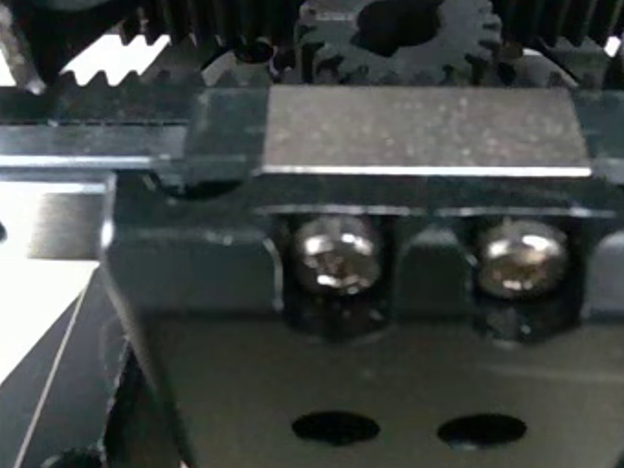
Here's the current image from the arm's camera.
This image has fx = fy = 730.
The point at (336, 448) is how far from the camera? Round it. 2 inches
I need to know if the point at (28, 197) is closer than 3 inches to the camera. Yes
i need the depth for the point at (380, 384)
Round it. 2 inches
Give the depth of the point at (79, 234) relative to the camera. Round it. 2 inches
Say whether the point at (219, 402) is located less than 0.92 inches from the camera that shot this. No
